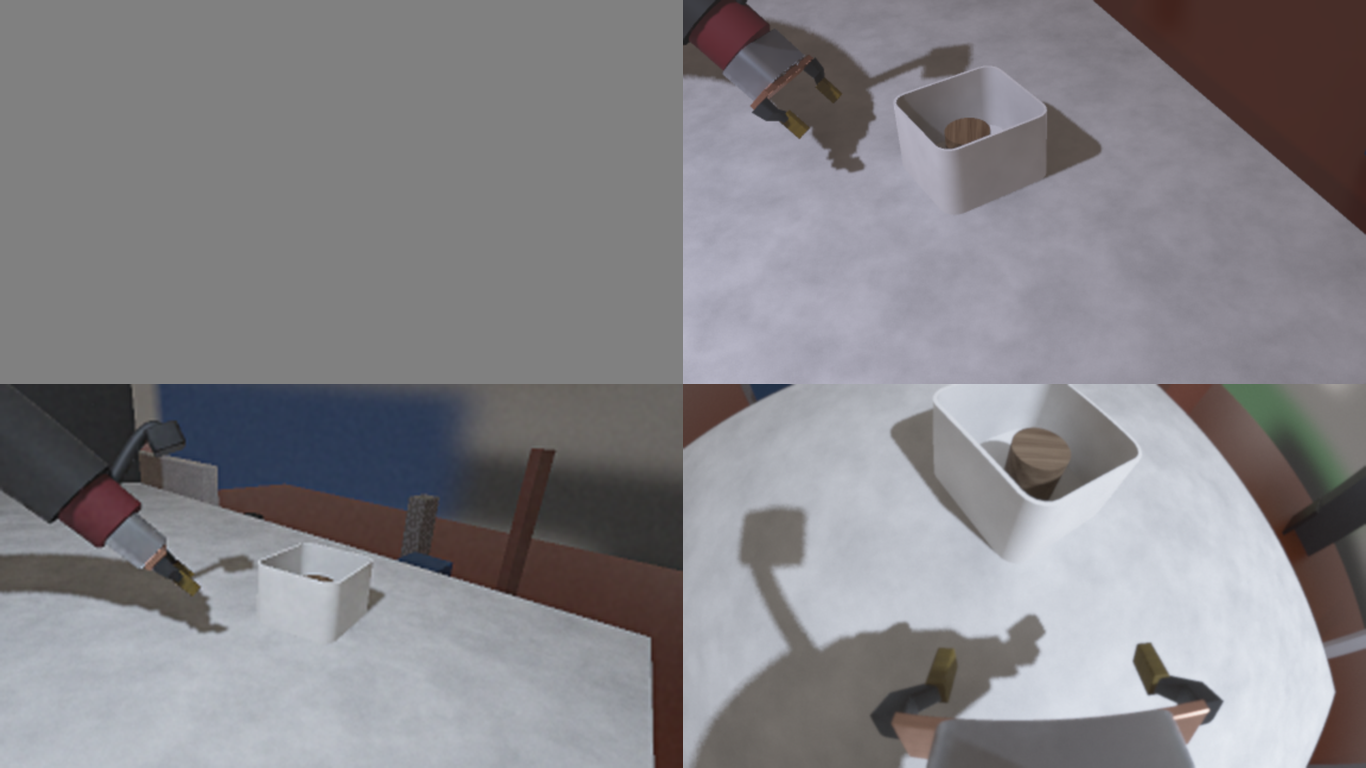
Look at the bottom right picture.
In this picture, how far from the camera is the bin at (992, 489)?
159 mm.
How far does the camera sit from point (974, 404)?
192 mm.
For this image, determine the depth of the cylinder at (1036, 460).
185 mm.
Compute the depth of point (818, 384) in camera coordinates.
236 mm.
